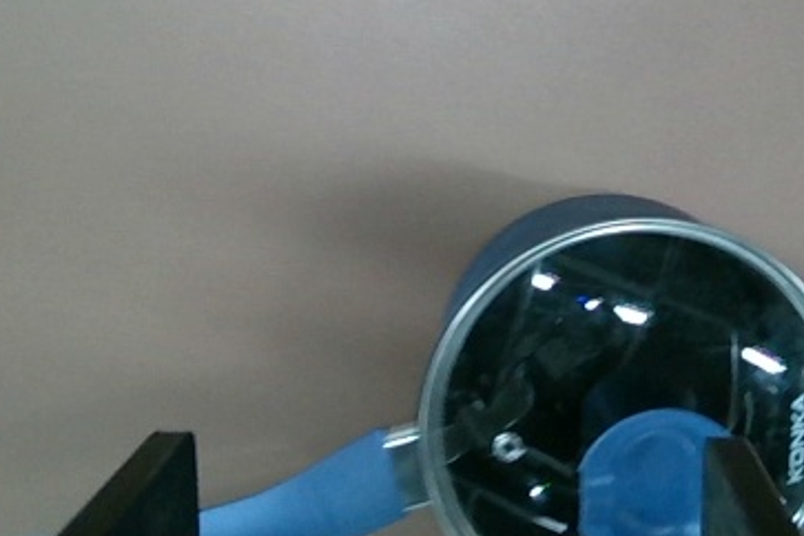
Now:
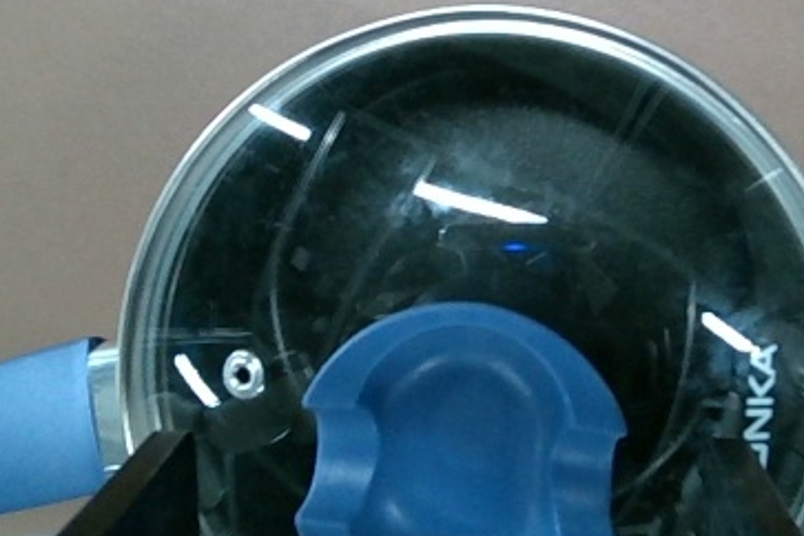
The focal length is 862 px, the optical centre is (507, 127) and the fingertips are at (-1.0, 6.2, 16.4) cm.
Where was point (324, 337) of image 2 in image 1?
[544, 414]
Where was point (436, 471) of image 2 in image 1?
[646, 492]
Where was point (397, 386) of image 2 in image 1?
[623, 452]
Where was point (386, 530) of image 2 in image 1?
[624, 525]
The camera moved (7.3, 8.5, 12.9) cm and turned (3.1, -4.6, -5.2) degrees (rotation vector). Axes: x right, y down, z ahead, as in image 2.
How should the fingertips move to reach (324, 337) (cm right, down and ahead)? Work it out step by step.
Same point in image 1: (544, 414)
Lens distortion: small
With the camera's turn undone = (544, 414) rotated by (-3.1, 4.6, 5.2) degrees = (586, 474)
Shift in x = 586 - 324 = 262 px
Pixels from centre = 586 - 507 = 79 px
Depth = (focal length * move right - pixels from centre * move ahead) / shift = (862 * 7.3 - 79 * 12.9) / 262 = (6292.6 - 1019.1) / 262 = 5273.5 / 262 = 20.1 cm
Right of the camera = (x - centre x) * depth / focal length = (324 - 507) * 20.1 / 862 = -4.3 cm
Down from the camera = (y - centre y) * depth / focal length = (337 - 127) * 20.1 / 862 = 4.9 cm
Offset = (right, down, depth) - fingertips = (-4.3, 4.9, 20.1) - (-1.0, 6.2, 16.4) = (-3.3, -1.3, 3.7) cm
Would closing now pinch that exact spot? no
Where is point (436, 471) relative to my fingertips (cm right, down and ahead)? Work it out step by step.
Same point in image 1: (646, 492)
Lens distortion: small
With the camera's turn undone = (646, 492) rotated by (-3.1, 4.6, 5.2) degrees = (685, 569)
Shift in x = 685 - 436 = 249 px
Pixels from centre = 685 - 507 = 178 px
Depth = (focal length * move right - pixels from centre * move ahead) / shift = (862 * 7.3 - 178 * 12.9) / 249 = (6292.6 - 2296.2) / 249 = 3996.4 / 249 = 16.0 cm
Right of the camera = (x - centre x) * depth / focal length = (436 - 507) * 16.0 / 862 = -1.3 cm
Down from the camera = (y - centre y) * depth / focal length = (471 - 127) * 16.0 / 862 = 6.4 cm
Offset = (right, down, depth) - fingertips = (-1.3, 6.4, 16.0) - (-1.0, 6.2, 16.4) = (-0.3, 0.2, -0.4) cm
Would closing now pinch that exact spot? yes
